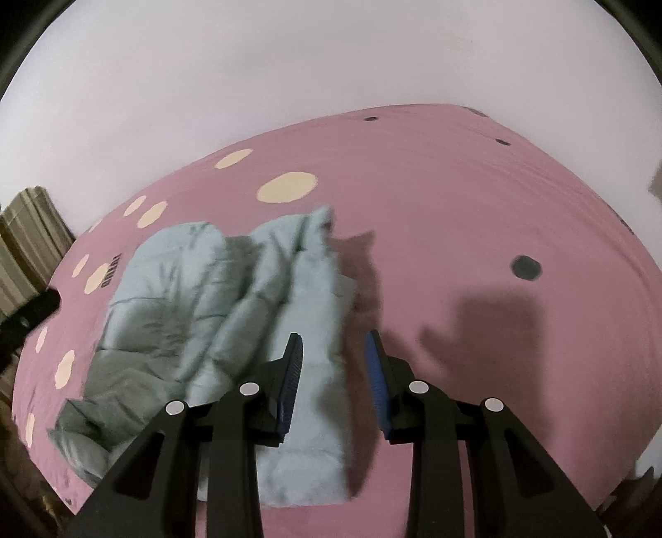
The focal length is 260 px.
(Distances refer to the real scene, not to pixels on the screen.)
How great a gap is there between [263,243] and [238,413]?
18.4cm

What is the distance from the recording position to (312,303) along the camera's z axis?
0.183 metres

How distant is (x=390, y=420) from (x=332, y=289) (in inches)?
4.91

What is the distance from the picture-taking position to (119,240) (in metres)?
0.482

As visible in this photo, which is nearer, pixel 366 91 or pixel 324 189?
pixel 324 189

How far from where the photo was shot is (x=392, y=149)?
1.358 feet

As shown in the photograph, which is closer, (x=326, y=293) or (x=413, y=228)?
(x=326, y=293)

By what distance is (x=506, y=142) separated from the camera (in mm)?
394

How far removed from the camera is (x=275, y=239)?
0.230 meters

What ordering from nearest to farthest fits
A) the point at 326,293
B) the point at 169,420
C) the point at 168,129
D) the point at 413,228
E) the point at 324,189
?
the point at 169,420
the point at 326,293
the point at 413,228
the point at 324,189
the point at 168,129

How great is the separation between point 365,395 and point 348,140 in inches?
19.12

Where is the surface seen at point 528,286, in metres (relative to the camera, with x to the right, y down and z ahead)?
(0.185, 0.007, 0.181)

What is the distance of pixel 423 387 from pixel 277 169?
0.469m

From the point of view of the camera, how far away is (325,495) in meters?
0.108

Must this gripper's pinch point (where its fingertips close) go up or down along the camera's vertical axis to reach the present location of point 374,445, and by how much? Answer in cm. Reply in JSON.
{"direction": "down", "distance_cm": 7.3}

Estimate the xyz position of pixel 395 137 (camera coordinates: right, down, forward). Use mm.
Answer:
(134, -294, 449)

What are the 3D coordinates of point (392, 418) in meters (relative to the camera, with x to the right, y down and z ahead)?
(0.019, 0.044, 0.069)

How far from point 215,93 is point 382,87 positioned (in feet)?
1.726

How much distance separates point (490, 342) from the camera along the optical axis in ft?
0.535

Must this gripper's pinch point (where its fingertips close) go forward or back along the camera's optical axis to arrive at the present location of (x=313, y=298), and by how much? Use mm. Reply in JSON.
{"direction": "forward", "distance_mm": 57}

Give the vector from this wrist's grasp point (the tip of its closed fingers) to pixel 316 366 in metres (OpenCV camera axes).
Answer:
(-0.010, 0.020, 0.027)

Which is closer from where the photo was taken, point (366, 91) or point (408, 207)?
point (408, 207)

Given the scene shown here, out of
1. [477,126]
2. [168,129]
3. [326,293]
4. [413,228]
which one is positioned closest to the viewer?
[326,293]

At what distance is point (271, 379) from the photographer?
0.273 ft

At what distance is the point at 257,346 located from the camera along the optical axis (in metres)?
0.173

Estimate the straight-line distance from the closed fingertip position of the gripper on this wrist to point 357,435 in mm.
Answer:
73

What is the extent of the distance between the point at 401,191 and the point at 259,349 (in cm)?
26.8
